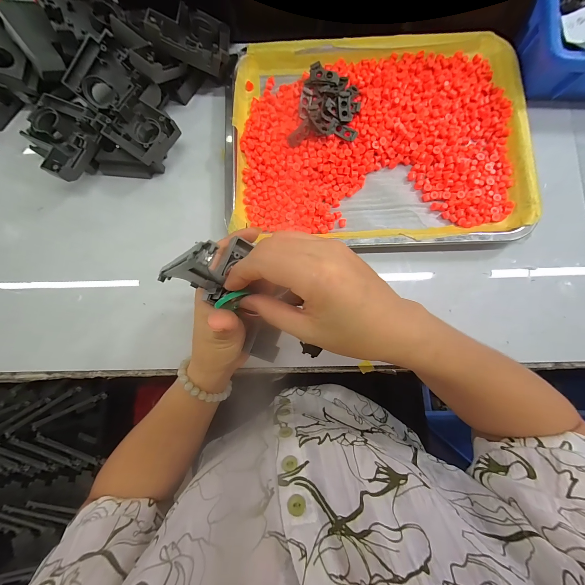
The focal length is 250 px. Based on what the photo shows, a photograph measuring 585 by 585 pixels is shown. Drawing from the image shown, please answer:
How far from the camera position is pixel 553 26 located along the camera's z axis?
260mm

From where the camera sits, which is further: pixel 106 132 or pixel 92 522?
pixel 106 132

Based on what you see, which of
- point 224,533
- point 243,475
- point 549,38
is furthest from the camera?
point 549,38

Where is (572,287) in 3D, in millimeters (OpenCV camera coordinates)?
(322, -5, 287)

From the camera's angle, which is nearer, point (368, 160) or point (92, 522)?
point (92, 522)

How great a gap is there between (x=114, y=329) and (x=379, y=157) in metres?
0.375

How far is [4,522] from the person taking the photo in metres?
0.424

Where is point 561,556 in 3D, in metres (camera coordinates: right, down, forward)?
(0.149, 0.147, 0.138)

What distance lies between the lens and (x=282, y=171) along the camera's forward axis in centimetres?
29.4

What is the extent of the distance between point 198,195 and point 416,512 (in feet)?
1.198

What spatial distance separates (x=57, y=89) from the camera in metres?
0.306

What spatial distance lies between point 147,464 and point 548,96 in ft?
1.973

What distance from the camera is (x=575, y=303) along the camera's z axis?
28.6 centimetres

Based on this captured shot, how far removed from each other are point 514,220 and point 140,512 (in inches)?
19.37

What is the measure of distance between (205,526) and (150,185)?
0.349 metres

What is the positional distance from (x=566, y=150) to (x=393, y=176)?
0.705ft

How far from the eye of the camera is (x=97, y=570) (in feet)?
0.588

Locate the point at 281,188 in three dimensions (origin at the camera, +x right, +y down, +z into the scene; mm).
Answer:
(-13, -124, 299)

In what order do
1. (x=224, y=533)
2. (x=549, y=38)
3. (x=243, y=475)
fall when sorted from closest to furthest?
1. (x=224, y=533)
2. (x=243, y=475)
3. (x=549, y=38)

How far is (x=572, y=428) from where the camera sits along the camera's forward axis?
0.204 m

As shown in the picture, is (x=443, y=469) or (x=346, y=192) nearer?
(x=443, y=469)

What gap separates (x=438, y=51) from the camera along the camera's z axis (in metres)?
0.311

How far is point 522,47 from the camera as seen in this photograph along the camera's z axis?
29.9 centimetres
